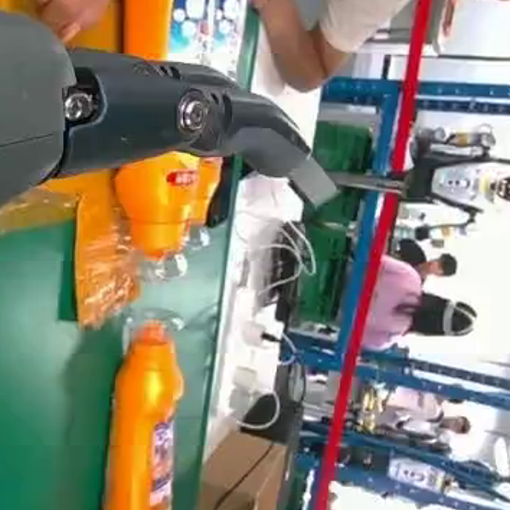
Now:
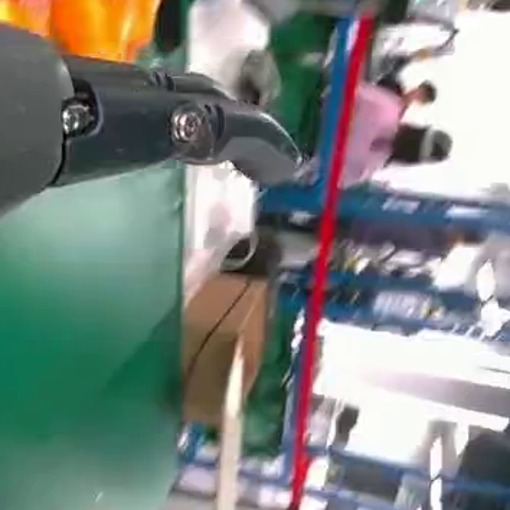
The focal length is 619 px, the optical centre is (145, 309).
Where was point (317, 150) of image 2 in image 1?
[340, 307]
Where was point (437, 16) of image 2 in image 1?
[457, 200]
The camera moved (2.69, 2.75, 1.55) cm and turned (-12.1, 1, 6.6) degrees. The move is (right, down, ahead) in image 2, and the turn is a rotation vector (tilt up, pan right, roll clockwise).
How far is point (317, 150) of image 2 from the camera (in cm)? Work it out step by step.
Same point in image 1: (340, 307)
Lens distortion: small
Without the rotation = (340, 307) rotated by (12.1, -1, -6.6) degrees = (324, 152)
Parallax in x = 324 - 317 = 7 px, too small to triangulate
Depth ~ 220.7 cm
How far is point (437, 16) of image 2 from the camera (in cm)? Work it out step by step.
Same point in image 1: (457, 200)
Lens distortion: small
Without the rotation = (457, 200) rotated by (12.1, -1, -6.6) degrees = (441, 22)
Parallax in y = 22 - 16 = 6 px, too small to triangulate
Depth ~ 284.0 cm
